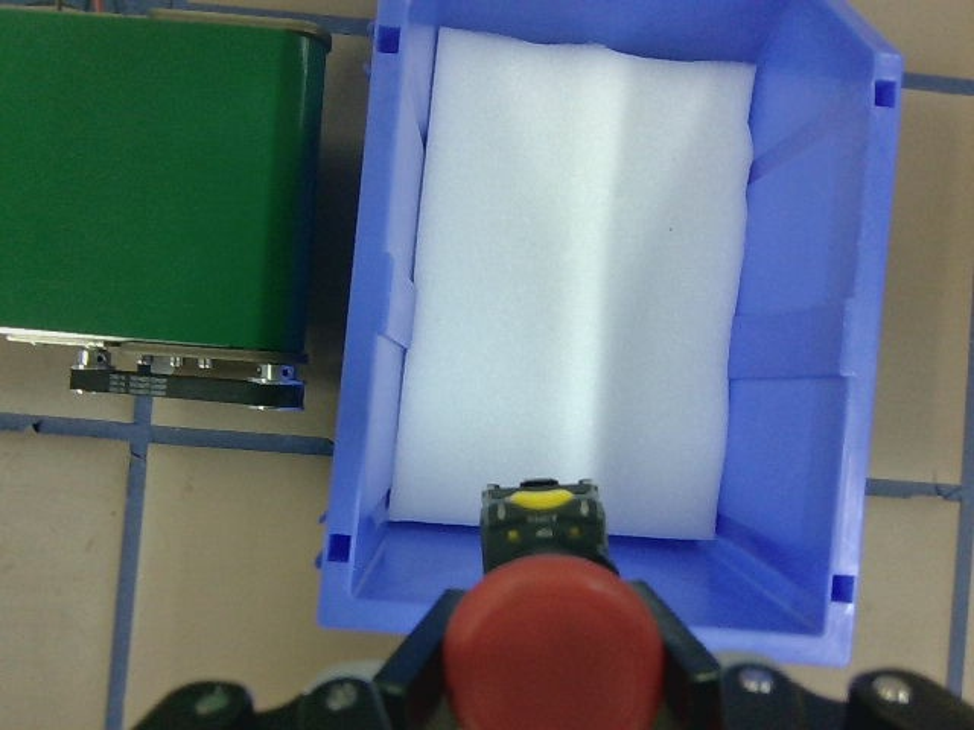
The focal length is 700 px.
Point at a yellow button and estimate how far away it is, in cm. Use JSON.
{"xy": [553, 498], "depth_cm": 16.1}
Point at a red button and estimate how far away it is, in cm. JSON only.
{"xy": [553, 647], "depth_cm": 12.2}
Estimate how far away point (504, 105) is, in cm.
38.3
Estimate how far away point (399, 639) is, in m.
0.387
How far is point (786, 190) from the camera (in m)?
0.349
